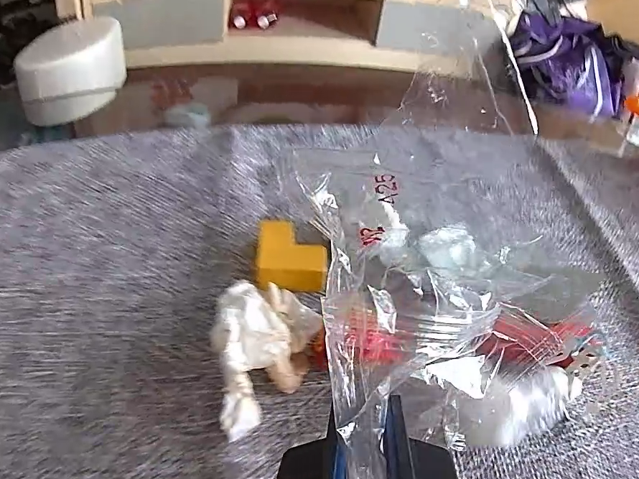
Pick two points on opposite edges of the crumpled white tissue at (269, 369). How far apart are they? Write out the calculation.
Actual span ≈ 4.8 cm
Endpoints: (211, 348), (301, 381)
Span in the image = √((301 - 211)² + (381 - 348)²) = 96 px
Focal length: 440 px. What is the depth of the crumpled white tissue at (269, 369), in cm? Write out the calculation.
Depth = focal length × actual span / span in the image = 440 × 4.8 / 96 = 22.0 cm
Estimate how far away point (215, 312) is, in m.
0.243
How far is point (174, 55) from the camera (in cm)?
121.6
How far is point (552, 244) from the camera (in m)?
0.332
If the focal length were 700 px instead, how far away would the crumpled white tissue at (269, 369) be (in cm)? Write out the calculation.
Depth = focal length × actual span / span in the image = 700 × 4.8 / 96 = 35.0 cm
